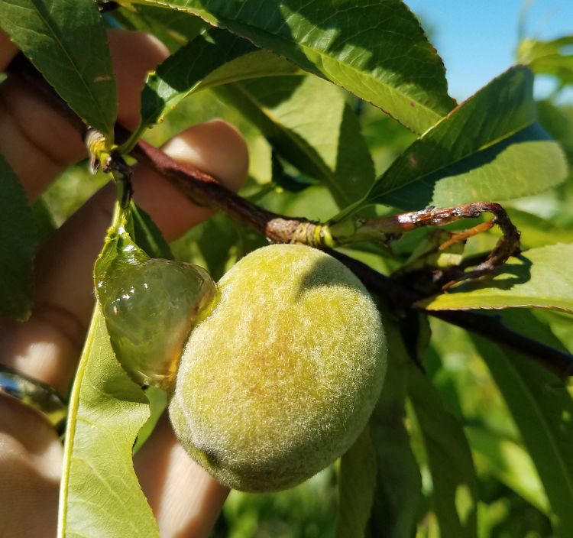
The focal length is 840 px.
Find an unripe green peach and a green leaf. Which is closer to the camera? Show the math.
Unripe green peach: at (279, 371), depth ≈ 13.9 cm
Green leaf: at (446, 460), depth ≈ 18.1 cm
Comparison: 13.9 < 18.1
Answer: unripe green peach
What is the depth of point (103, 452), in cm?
14.5
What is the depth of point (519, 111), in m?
0.16
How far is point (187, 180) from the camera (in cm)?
18.1
